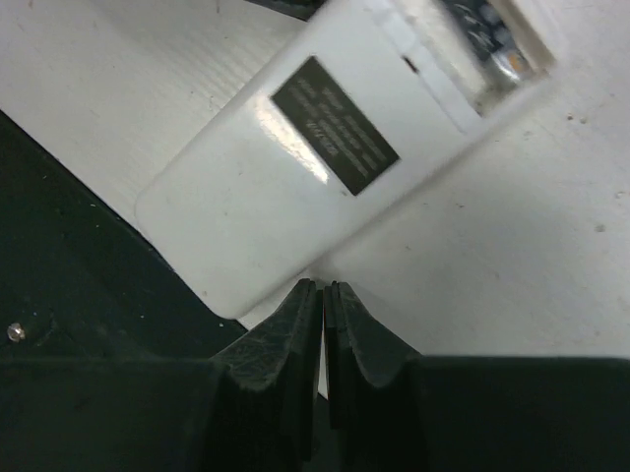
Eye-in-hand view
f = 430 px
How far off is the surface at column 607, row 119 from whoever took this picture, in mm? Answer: Approximately 117mm.
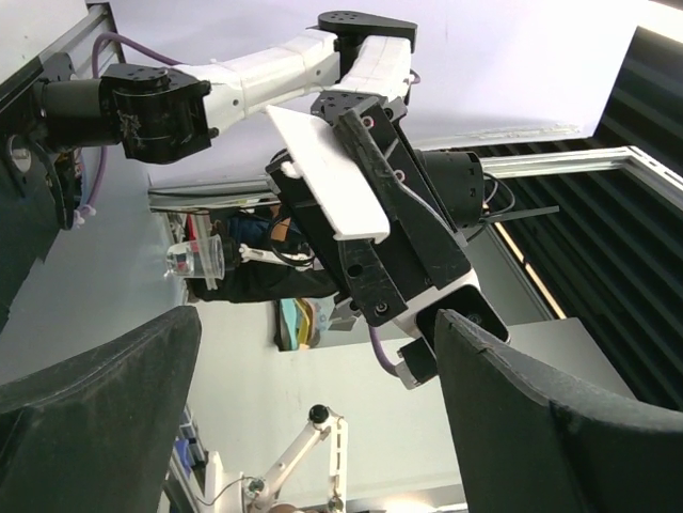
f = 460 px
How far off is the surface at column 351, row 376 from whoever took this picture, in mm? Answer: Approximately 2877mm.
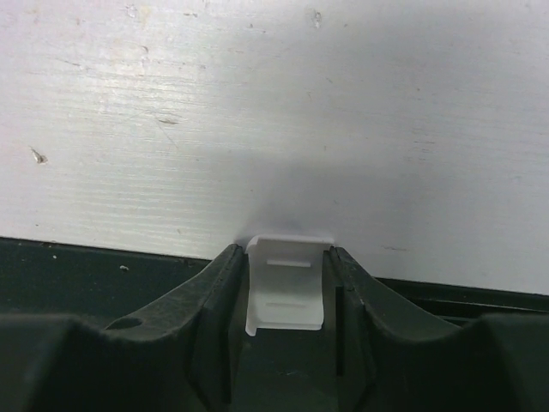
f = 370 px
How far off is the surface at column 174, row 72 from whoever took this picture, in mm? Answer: Approximately 118mm.
